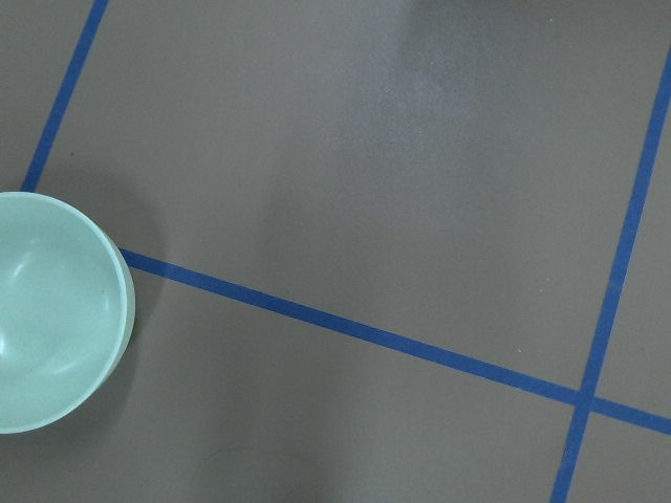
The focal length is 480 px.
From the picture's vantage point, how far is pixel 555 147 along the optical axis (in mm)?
333

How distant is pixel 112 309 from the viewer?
1.046ft

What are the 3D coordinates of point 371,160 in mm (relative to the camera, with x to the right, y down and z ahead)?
(25, -61, 333)

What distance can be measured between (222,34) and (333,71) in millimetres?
83

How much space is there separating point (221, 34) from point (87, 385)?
0.812 ft

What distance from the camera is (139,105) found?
33.8 centimetres

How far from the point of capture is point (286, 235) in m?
0.33

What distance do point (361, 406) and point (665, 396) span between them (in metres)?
0.20

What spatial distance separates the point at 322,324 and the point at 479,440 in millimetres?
128

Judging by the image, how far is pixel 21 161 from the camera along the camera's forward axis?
1.100 feet

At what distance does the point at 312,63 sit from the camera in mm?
340

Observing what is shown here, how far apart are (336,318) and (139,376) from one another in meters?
0.14

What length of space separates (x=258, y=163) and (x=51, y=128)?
0.15m

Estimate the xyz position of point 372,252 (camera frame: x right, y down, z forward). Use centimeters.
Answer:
(2.5, 0.2, 32.8)

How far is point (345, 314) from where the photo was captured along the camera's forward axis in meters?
0.33

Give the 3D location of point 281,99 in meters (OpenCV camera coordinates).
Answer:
(-0.038, -0.105, 0.338)

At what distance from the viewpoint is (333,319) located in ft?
1.07

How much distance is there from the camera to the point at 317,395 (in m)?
0.32
